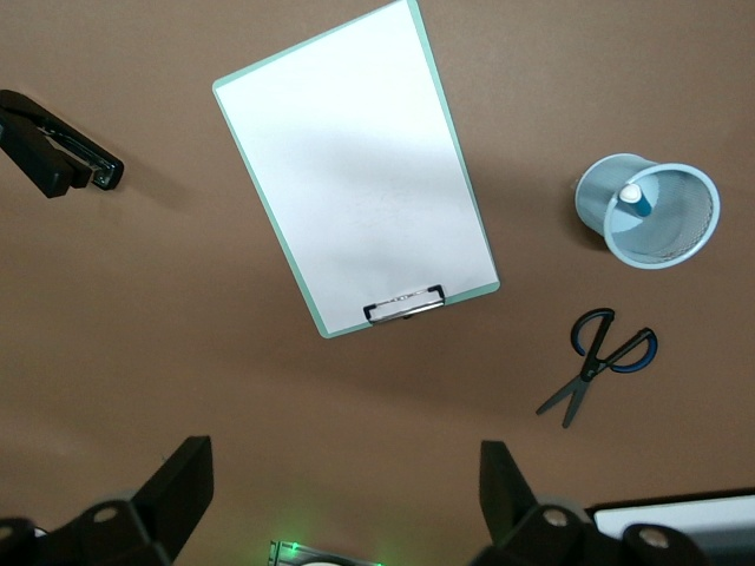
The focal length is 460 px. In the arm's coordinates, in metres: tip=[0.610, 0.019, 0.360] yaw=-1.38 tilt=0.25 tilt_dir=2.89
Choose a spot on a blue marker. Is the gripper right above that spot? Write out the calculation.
Blue marker: pixel (630, 195)
Spot straight below the gripper: (402, 229)
Offset right in the picture ~ 0.185 m
Offset up in the picture ~ 0.056 m
Picture right, in the arm's axes = (cos(yaw), sin(yaw)) = (cos(-1.38), sin(-1.38)) = (0.190, -0.982)
Picture up, in the arm's axes = (-sin(yaw), cos(yaw)) = (0.982, 0.190)
Move = offset right * picture right + offset up * picture up = 0.185 * (0.190, -0.982) + 0.056 * (0.982, 0.190) = (0.090, -0.171) m
New position = tip + move = (0.610, 0.019) + (0.090, -0.171) = (0.700, -0.152) m
Distance to move = sqrt(0.090**2 + (-0.171)**2) = 0.193 m
Lined up (within 0.02 m)? 0.193 >= 0.02, so no
